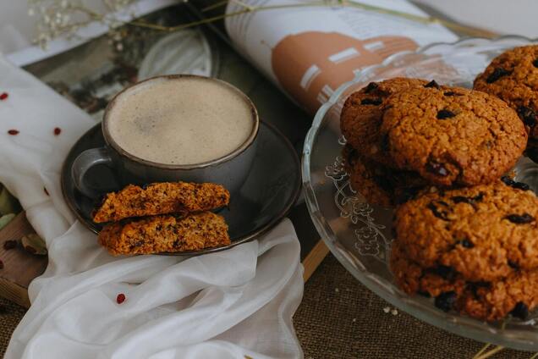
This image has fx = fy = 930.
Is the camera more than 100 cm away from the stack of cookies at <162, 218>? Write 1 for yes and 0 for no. 0
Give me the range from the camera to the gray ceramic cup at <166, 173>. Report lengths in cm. It's 56 cm away.
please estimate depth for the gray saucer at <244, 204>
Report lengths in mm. Somewhere near 611 mm.
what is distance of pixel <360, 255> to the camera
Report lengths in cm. Its depth is about 54 cm.
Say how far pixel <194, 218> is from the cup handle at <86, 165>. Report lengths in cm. Roughly 8 cm in a straight line.
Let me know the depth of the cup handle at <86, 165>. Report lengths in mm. Roughly 575 mm.
